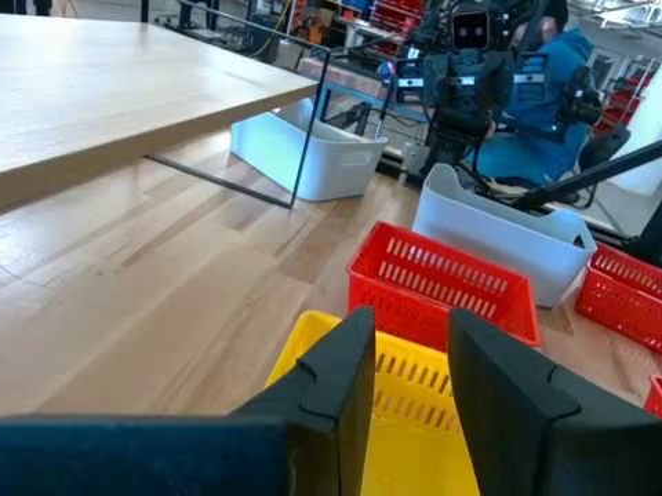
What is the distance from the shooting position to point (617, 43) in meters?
3.183

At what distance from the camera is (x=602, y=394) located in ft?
0.200

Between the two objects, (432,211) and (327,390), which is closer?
(327,390)

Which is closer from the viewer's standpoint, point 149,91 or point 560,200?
point 149,91

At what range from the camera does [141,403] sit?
0.265 m

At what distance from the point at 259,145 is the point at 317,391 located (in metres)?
0.562

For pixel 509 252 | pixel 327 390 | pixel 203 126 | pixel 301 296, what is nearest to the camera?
pixel 327 390

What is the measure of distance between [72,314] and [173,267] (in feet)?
0.285

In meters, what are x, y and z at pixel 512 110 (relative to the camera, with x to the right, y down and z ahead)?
(0.231, -0.175, 0.547)

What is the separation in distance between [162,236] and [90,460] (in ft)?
1.336

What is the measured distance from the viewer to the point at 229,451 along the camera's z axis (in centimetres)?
3.5

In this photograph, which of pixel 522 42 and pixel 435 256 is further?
pixel 522 42

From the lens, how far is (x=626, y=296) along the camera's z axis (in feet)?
1.491

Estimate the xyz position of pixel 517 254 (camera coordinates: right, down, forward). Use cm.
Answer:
(19.9, 0.7, 45.5)

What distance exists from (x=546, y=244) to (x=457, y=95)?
0.242 metres

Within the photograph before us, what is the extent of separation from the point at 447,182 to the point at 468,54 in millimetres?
161

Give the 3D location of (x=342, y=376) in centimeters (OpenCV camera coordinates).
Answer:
(0.2, 2.0, 7.0)

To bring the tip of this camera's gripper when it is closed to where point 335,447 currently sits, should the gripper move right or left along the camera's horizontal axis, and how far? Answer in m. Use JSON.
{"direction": "left", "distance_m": 0.021}

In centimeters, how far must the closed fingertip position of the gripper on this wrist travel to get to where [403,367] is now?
17.6

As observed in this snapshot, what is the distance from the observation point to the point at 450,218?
463 mm

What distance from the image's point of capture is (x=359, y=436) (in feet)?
0.251

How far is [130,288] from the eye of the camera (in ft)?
1.149

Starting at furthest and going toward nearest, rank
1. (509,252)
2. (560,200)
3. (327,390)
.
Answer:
(560,200)
(509,252)
(327,390)

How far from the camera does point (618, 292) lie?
0.457 m

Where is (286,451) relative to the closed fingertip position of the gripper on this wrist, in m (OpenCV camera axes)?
(-0.025, -0.004, -0.073)

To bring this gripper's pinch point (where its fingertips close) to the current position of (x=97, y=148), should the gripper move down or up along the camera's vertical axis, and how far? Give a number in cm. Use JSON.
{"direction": "up", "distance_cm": 6.2}

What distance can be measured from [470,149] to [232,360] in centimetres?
54.0
